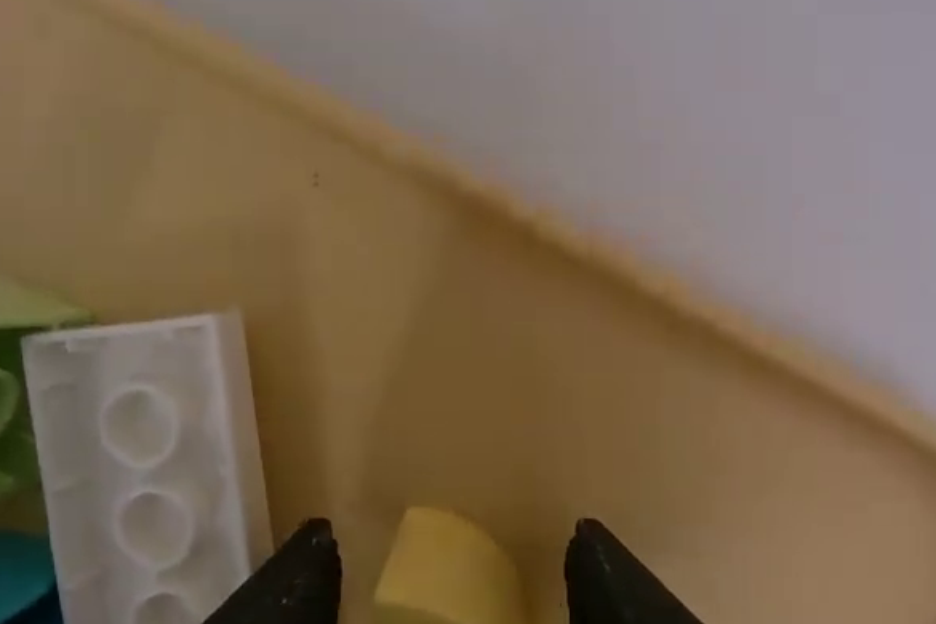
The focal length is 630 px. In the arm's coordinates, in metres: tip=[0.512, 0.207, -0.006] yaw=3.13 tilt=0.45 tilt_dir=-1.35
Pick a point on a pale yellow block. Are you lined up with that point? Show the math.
Pale yellow block: at (448, 612)
Spot straight below the gripper: (450, 554)
Offset right in the picture: about 0.002 m
Offset up in the picture: about 0.000 m
Picture right, in the arm's axes = (cos(yaw), sin(yaw)) = (cos(3.13), sin(3.13)) = (-1.000, 0.012)
Picture up, in the arm's axes = (-sin(yaw), cos(yaw)) = (-0.012, -1.000)
Move = offset right * picture right + offset up * picture up = 0.002 * (-1.000, 0.012) + 0.000 * (-0.012, -1.000) = (-0.002, 0.000) m
Target = tip + move = (0.512, 0.207) + (-0.002, 0.000) = (0.510, 0.207) m
Distance to move = sqrt((-0.002)^2 + 0.000^2) = 0.002 m
Lined up (within 0.02 m)? 0.002 < 0.02, so yes
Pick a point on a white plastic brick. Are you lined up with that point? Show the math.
White plastic brick: at (154, 482)
Spot straight below the gripper: (450, 554)
Offset right in the picture: about -0.044 m
Offset up in the picture: about 0.011 m
Picture right, in the arm's axes = (cos(yaw), sin(yaw)) = (cos(3.13), sin(3.13)) = (-1.000, 0.012)
Picture up, in the arm's axes = (-sin(yaw), cos(yaw)) = (-0.012, -1.000)
Move = offset right * picture right + offset up * picture up = -0.044 * (-1.000, 0.012) + 0.011 * (-0.012, -1.000) = (0.044, -0.012) m
Target = tip + move = (0.512, 0.207) + (0.044, -0.012) = (0.556, 0.195) m
Distance to move = sqrt(0.044^2 + (-0.012)^2) = 0.046 m
Lined up (within 0.02 m)? 0.046 >= 0.02, so no
